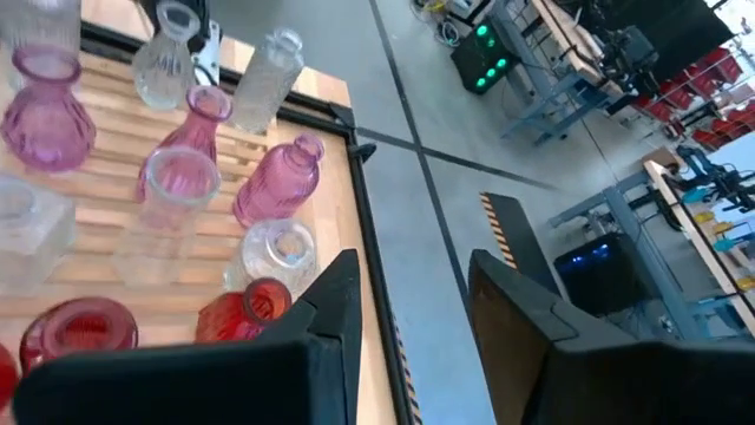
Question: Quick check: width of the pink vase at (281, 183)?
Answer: 0.056 m.

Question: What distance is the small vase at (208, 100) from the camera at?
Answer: 0.296 m.

